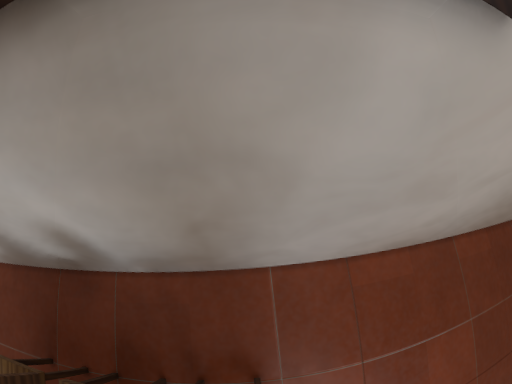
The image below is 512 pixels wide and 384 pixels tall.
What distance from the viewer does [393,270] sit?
4.941 ft

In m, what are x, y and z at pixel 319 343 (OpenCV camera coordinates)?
(0.372, 0.888, 1.294)

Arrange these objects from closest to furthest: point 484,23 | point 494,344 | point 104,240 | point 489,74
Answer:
point 484,23 < point 489,74 < point 104,240 < point 494,344

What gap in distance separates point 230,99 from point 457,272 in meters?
2.072

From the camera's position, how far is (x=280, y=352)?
127.0 cm

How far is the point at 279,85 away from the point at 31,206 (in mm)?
829

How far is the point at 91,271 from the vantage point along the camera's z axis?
4.714 feet

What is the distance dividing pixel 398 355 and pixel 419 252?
0.744 m

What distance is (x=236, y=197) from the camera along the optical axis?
67.8cm

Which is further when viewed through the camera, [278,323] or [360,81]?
[278,323]

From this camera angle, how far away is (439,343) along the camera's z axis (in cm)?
123.5

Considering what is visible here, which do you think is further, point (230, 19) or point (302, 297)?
point (302, 297)

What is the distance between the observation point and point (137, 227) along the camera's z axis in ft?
2.651

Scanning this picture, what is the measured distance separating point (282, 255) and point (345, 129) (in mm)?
944

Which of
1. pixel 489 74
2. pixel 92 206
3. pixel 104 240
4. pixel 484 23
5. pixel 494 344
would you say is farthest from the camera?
pixel 494 344

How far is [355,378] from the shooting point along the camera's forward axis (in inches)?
46.29

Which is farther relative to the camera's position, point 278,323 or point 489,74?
point 278,323

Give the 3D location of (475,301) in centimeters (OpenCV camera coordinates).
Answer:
(171.4, 85.5, 135.4)

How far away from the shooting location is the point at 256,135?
0.467 metres

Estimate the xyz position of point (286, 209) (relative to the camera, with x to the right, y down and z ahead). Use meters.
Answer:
(0.093, 0.053, 0.777)

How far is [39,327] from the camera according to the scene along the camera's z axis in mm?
1189

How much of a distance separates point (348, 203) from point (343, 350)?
1053mm

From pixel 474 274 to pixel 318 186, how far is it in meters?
1.902
